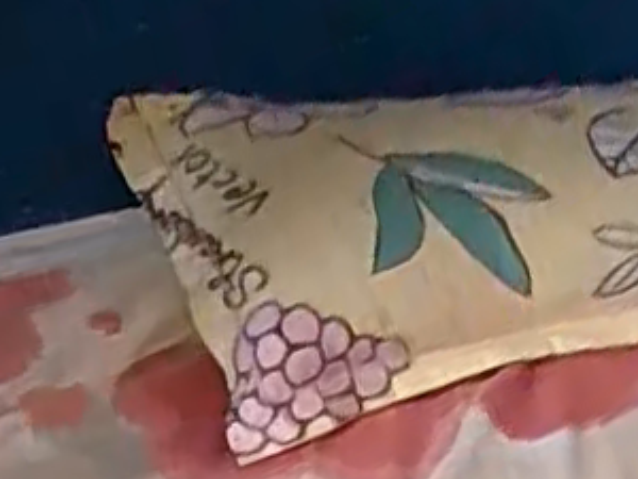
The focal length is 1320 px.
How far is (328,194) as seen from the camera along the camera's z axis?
1.096 metres

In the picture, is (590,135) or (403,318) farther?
(590,135)

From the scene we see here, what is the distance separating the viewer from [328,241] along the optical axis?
1071 mm

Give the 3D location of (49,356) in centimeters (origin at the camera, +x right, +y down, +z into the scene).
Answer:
(-22.2, 9.7, 110.4)

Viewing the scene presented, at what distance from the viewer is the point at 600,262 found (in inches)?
45.56

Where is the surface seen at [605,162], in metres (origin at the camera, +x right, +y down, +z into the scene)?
(0.259, -0.069, 1.192)

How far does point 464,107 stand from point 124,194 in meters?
0.322

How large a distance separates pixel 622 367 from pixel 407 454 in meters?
0.223

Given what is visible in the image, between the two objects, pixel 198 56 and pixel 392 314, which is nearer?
pixel 392 314

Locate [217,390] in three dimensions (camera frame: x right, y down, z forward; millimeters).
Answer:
(-81, 121, 1058)

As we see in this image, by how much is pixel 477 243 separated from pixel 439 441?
0.185 meters

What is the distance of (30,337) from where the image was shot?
3.791 feet

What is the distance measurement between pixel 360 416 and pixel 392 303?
95 mm

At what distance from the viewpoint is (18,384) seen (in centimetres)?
107.2

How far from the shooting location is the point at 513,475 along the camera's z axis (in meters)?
0.981

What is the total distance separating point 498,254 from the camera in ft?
3.666

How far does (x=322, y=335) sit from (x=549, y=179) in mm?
270

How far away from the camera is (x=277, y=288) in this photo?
41.79 inches

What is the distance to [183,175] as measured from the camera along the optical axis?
1.176 meters

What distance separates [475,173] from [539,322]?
141mm

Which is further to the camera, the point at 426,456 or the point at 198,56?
the point at 198,56
